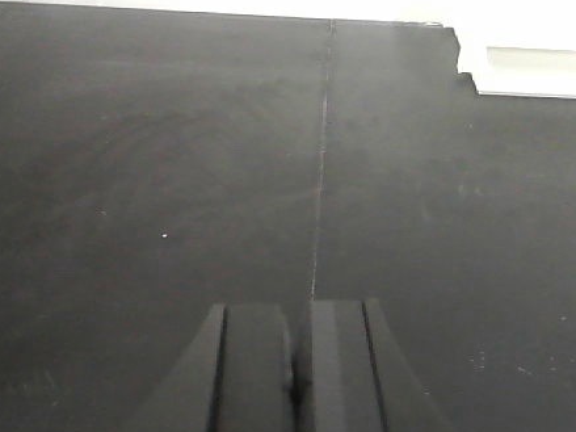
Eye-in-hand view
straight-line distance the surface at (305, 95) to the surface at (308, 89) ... 1.4 centimetres
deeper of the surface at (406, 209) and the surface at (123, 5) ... The surface at (123, 5)
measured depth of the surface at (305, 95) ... 57.3 centimetres
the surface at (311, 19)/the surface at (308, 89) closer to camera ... The surface at (308, 89)
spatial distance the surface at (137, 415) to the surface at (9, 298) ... 29.9 centimetres
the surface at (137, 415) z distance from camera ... 8.3 centimetres
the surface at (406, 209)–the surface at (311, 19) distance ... 40.7 centimetres
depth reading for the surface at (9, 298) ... 35.2 centimetres
